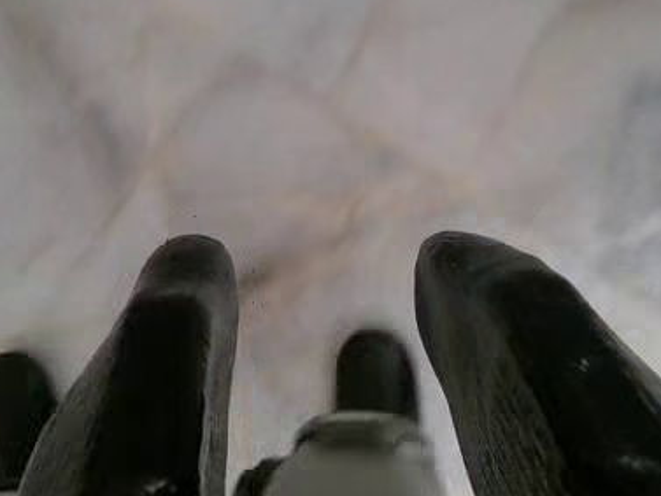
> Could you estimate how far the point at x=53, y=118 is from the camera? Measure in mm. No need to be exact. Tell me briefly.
Depth: 698 mm.
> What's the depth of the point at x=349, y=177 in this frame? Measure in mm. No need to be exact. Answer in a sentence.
The point at x=349, y=177 sits about 673 mm away.
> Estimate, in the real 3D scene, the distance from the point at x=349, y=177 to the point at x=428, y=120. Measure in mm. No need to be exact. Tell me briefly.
Approximately 92 mm.
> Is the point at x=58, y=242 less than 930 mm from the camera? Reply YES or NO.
YES
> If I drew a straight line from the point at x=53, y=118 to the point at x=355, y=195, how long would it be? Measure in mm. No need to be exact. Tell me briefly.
Straight line: 319 mm.
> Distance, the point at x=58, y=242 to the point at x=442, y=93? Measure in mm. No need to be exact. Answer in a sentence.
The distance is about 400 mm.
